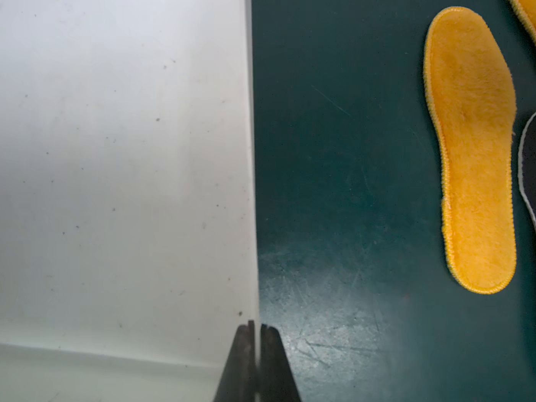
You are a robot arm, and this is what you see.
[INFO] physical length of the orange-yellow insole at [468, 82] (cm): 24
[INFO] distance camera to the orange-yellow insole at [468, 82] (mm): 228
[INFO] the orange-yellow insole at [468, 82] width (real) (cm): 6
